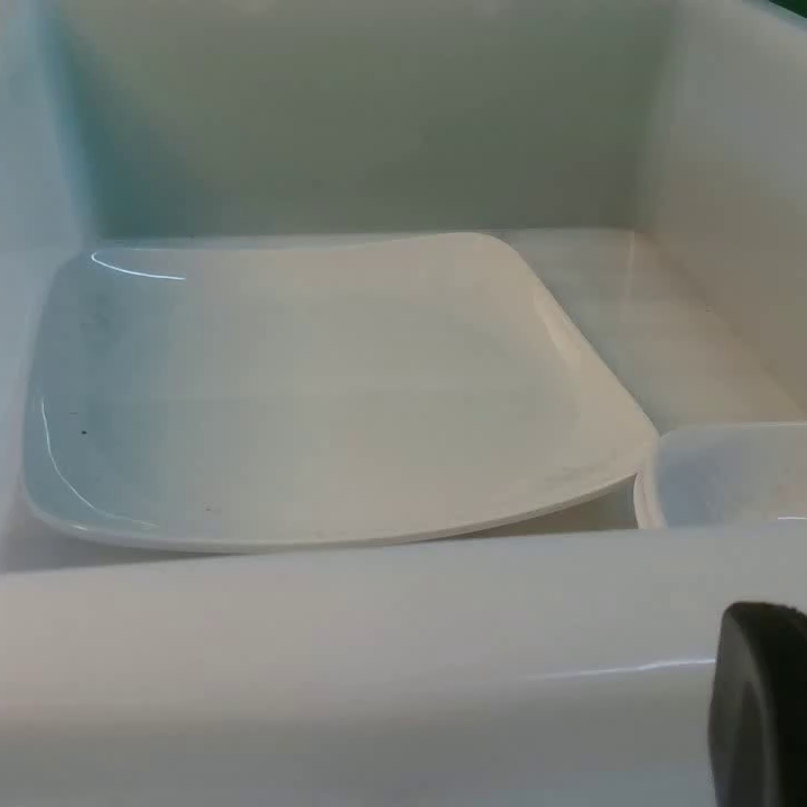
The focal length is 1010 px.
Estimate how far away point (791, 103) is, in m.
0.468
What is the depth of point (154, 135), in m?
0.549
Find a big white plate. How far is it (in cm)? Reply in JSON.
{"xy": [356, 393], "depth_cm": 44.1}
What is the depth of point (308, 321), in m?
0.495
